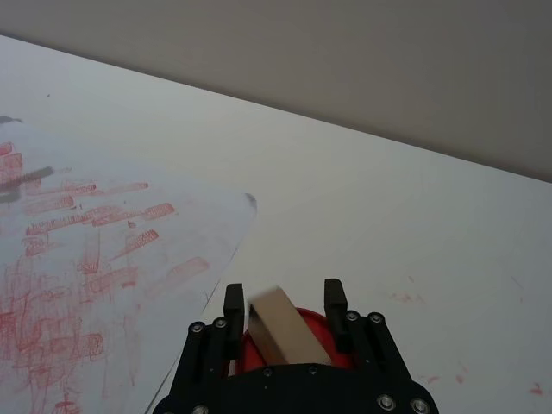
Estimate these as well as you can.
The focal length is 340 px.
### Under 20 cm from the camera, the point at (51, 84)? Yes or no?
No.

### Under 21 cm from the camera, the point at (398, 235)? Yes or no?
No.

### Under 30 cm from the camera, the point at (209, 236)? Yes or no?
Yes.

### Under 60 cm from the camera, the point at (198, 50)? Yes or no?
Yes.

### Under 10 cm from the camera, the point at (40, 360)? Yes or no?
No.

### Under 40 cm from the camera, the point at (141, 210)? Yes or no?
Yes.

